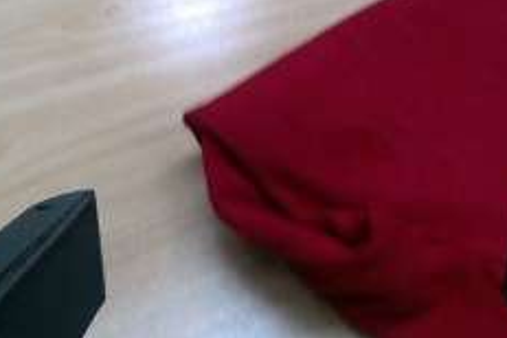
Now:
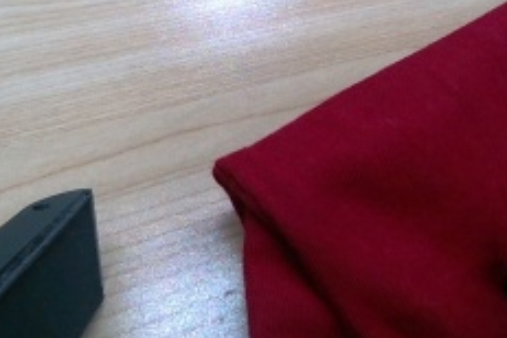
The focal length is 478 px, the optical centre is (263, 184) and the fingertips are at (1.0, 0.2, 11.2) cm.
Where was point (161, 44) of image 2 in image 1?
[146, 61]
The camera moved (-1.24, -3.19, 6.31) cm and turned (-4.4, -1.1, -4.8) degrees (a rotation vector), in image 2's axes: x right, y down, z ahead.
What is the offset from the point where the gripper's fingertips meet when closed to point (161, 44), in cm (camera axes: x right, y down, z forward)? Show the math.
Same point in image 1: (146, 61)
Lens distortion: small
Corrected for the turn = (146, 61) rotated by (4.4, 1.1, 4.8) degrees = (165, 12)
Shift in y = 12 - 44 = -32 px
Pixels from centre = 12 - 184 = -172 px
Depth = (focal length * move down - pixels from centre * move ahead) / shift = (478 * (-3.19) - (-172) * 6.31) / (-32) = (-1524.82 - (-1085.32)) / (-32) = -439.5 / (-32) = 13.7 cm
Right of the camera = (x - centre x) * depth / focal length = (161 - 263) * 13.7 / 478 = -2.9 cm
Down from the camera = (y - centre y) * depth / focal length = (44 - 184) * 13.7 / 478 = -4.0 cm
From the fingertips = (right, down, depth) - fingertips = (-2.9, -4.0, 13.7) - (1.0, 0.2, 11.2) = (-3.9, -4.2, 2.5) cm
Between the fingers? no
